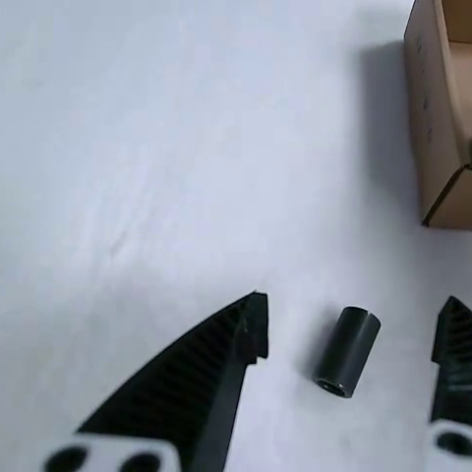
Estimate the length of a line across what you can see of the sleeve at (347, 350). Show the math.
Actual size ~ 1.7 cm
Edge pixels: (328, 342), (367, 359)
Size in pixels = sqrt((367 - 328)**2 + (359 - 342)**2) = 43 px
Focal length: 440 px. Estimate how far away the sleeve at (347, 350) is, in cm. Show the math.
Distance = focal length * actual size / size in pixels = 440 * 1.7 / 43 = 17.4 cm
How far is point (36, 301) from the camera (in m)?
0.188
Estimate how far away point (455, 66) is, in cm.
28.1
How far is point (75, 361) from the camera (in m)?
0.180
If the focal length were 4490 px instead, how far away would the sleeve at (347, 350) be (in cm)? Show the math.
Distance = focal length * actual size / size in pixels = 4490 * 1.7 / 43 = 177.5 cm
